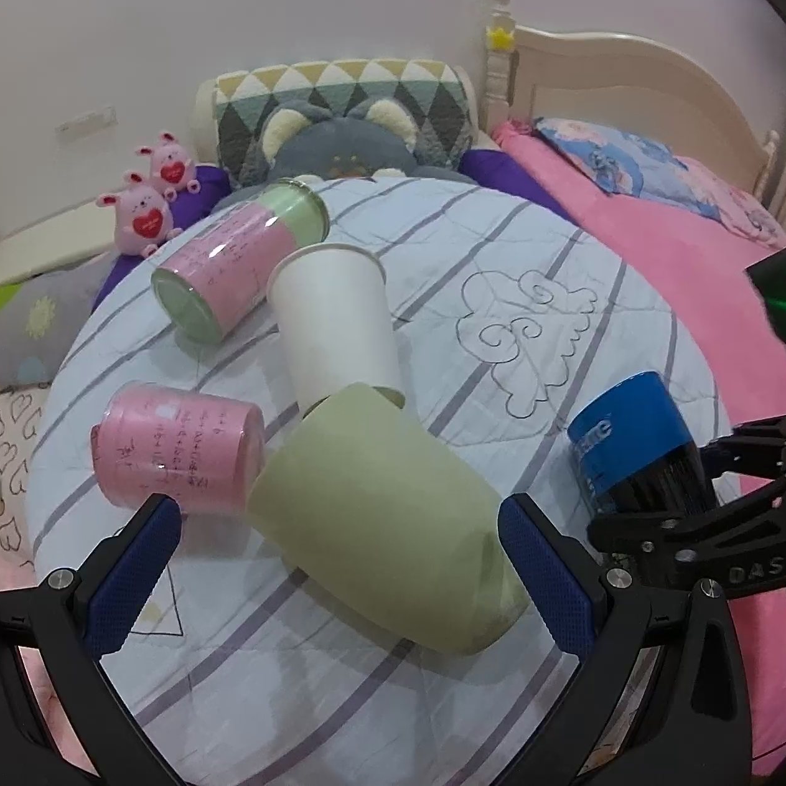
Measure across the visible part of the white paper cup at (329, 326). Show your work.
True span ≈ 6.0 cm
Edge pixels: (281, 334), (392, 317)
Span in pixels = √((392 − 281)² + (334 − 317)²) = 112 px
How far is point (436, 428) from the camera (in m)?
0.211
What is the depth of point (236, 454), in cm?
15.3
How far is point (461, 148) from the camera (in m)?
0.827
